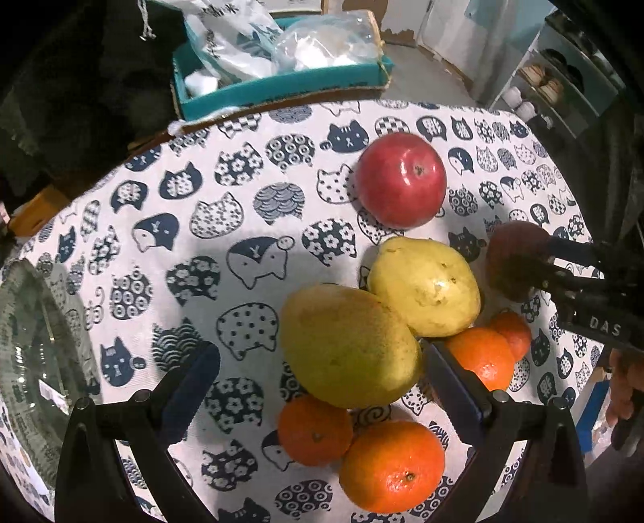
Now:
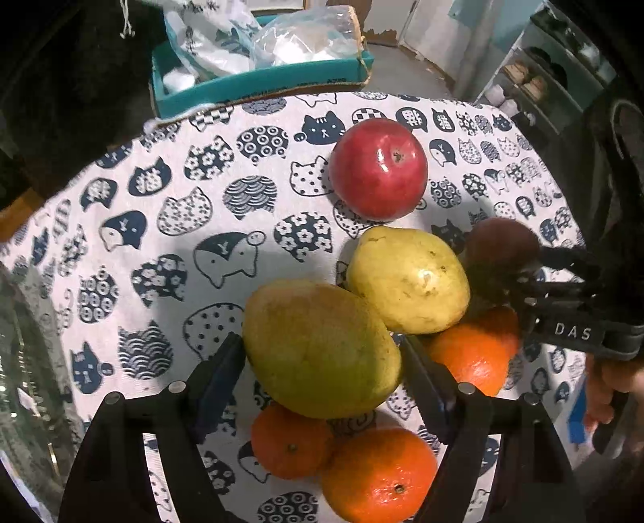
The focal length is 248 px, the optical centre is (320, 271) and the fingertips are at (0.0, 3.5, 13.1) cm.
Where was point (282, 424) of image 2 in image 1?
[307, 415]
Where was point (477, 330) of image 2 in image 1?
[489, 334]
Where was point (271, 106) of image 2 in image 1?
[297, 115]
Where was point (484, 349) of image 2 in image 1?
[494, 352]
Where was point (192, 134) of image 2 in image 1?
[221, 140]
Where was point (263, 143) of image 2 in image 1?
[291, 151]
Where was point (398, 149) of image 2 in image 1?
[419, 162]
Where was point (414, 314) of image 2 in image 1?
[426, 320]
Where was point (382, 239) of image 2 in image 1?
[399, 250]
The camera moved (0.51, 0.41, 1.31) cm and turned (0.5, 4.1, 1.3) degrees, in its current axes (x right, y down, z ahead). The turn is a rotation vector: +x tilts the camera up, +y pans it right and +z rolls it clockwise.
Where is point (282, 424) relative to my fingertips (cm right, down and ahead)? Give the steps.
Match in image 1: (307, 415)
Lens distortion: too large to triangulate
Depth ~ 10.2 cm
Right of the camera ~ -1.8 cm
Down from the camera ~ 7.4 cm
From the fingertips = (right, down, depth) - fingertips = (-1.8, 7.4, 10.2) - (0.0, 3.5, 13.1) = (-1.8, 3.9, -2.9) cm
Would closing now pinch that exact spot? no
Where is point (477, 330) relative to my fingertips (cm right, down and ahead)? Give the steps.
Match in image 1: (489, 334)
Lens distortion: too large to triangulate
Depth ~ 12.2 cm
Right of the camera ~ 9.3 cm
Down from the camera ~ 3.5 cm
From the fingertips = (right, down, depth) - fingertips = (9.3, 3.5, 12.2) - (0.0, 3.5, 13.1) = (9.3, 0.0, -0.9) cm
Would closing now pinch that exact spot? no
